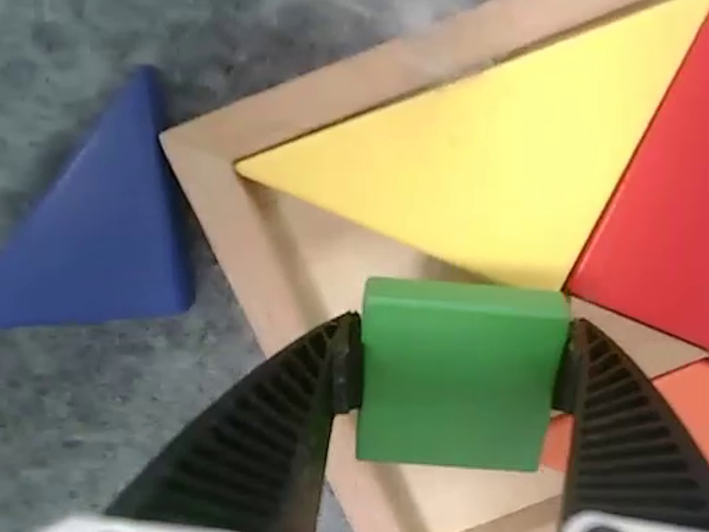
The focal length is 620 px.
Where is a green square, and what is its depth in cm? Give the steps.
Position in the image: (461, 357)
Edge pixels: (364, 368), (552, 381)
Apparent size = √((552 − 364)² + (381 − 368)²) = 188 px
Physical size ≈ 3.5 cm
Distance from the camera = focal length × physical size / apparent size = 620 × 3.5 / 188 = 11.5 cm
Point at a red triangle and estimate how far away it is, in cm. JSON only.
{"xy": [693, 253], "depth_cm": 12.7}
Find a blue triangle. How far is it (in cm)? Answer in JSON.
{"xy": [95, 256], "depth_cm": 12.1}
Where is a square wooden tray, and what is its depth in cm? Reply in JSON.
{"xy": [297, 263], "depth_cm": 13.0}
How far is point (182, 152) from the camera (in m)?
0.116
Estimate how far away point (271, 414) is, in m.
0.096
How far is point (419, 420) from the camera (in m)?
0.119
